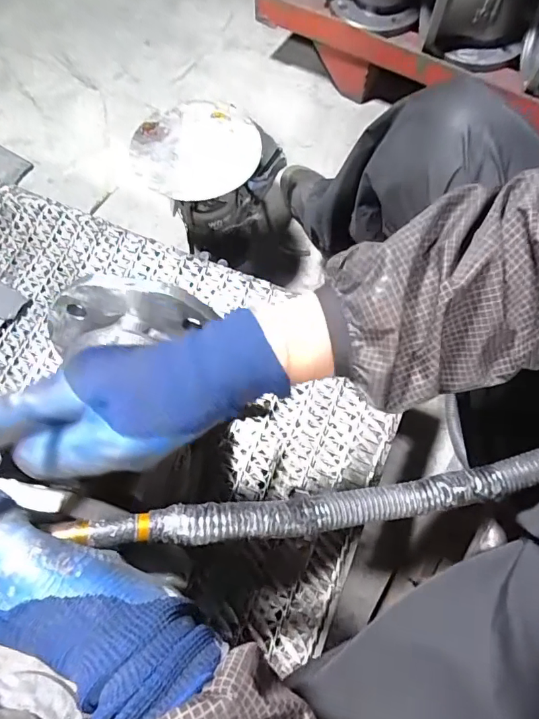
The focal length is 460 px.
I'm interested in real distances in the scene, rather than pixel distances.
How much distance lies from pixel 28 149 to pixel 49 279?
0.492 m

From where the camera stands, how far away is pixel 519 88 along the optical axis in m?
0.757

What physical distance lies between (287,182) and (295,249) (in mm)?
119

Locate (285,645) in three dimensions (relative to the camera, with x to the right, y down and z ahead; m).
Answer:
(0.015, 0.260, 0.419)

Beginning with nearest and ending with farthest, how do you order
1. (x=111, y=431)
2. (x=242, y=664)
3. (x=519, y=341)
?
(x=242, y=664) < (x=111, y=431) < (x=519, y=341)

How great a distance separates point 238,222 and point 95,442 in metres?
0.534

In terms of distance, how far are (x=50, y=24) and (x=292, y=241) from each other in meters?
0.739

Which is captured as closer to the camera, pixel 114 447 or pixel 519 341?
pixel 114 447

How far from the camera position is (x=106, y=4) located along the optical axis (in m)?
1.032

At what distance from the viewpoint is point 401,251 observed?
0.226m

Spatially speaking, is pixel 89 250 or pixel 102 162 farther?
pixel 102 162

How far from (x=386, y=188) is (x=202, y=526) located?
1.062ft

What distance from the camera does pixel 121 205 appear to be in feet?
2.738

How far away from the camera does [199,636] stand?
0.211 m

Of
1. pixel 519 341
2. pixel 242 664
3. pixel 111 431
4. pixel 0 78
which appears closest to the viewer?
pixel 242 664

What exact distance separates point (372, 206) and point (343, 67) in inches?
23.56

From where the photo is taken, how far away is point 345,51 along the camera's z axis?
871mm

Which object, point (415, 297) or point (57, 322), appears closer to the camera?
point (415, 297)

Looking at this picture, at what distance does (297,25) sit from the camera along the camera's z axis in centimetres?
87.7

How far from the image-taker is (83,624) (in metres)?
0.188

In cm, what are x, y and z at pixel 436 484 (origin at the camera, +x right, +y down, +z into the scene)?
(10.6, 7.8, 29.0)

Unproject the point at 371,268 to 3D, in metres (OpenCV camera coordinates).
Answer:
(0.052, -0.046, 0.233)

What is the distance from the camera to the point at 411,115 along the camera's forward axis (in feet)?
1.258
